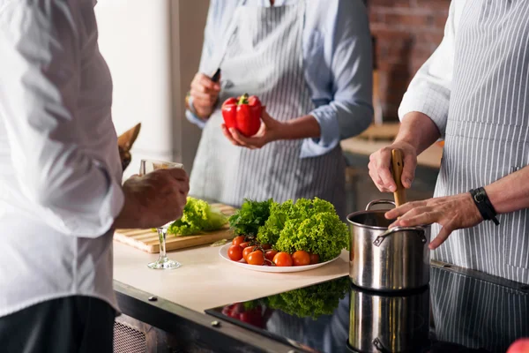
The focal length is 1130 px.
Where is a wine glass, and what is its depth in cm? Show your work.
Pixel: (162, 229)
Edges: (154, 160), (165, 269)
Apparent size = sqrt((165 - 154)^2 + (269 - 160)^2) = 110 px
Real size ≈ 24.3 cm
Depth = focal length * real size / apparent size = 1130 * 24.3 / 110 = 249.6 cm
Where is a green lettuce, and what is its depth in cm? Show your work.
Pixel: (305, 229)
Edges: (264, 223), (348, 235)
Apparent size = sqrt((348 - 264)^2 + (235 - 223)^2) = 85 px
Real size ≈ 18.8 cm
Depth = focal length * real size / apparent size = 1130 * 18.8 / 85 = 249.9 cm
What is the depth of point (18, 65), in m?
1.901
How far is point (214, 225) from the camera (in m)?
2.798
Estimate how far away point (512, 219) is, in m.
2.542
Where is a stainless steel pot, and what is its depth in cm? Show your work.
Pixel: (387, 251)
Edges: (347, 217), (425, 285)
Apparent size = sqrt((425 - 347)^2 + (285 - 217)^2) = 103 px
Real size ≈ 20.0 cm
Depth = focal length * real size / apparent size = 1130 * 20.0 / 103 = 219.4 cm
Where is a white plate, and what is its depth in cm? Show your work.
Pixel: (269, 267)
Edges: (219, 254), (339, 257)
Apparent size = sqrt((339 - 219)^2 + (257 - 254)^2) = 120 px
Real size ≈ 27.5 cm
Depth = focal length * real size / apparent size = 1130 * 27.5 / 120 = 259.0 cm
